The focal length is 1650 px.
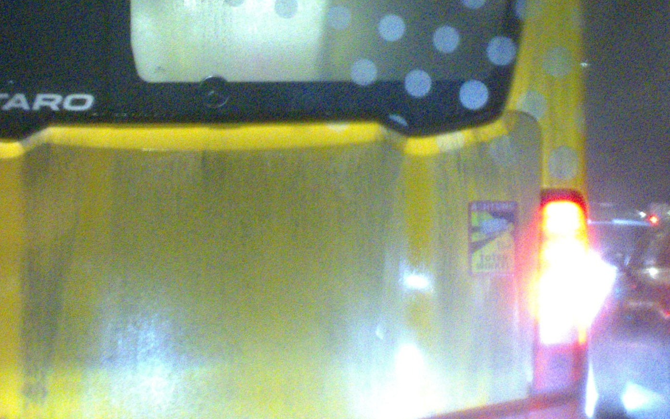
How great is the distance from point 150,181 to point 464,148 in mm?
1032

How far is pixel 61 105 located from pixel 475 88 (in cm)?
135

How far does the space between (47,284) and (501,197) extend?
1.50m

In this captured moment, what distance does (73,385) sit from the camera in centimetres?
535

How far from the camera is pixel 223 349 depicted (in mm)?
5367

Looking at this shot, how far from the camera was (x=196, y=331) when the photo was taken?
537 cm

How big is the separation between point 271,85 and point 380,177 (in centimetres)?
46

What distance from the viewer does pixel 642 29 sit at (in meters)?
5.32

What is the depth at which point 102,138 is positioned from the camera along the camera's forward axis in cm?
538

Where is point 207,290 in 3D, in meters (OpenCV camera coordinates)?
(-0.41, 0.26, 5.36)

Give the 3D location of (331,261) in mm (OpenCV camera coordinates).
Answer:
(-11, 168, 5354)

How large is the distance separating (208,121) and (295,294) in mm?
627

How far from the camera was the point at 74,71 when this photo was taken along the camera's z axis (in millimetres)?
5368

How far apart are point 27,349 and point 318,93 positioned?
1.26 meters

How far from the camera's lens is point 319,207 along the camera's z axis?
5365mm

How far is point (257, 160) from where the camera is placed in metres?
5.38

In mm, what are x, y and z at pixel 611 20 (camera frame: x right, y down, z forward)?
(893, -608, 5336)

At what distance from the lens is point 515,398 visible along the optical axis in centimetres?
542
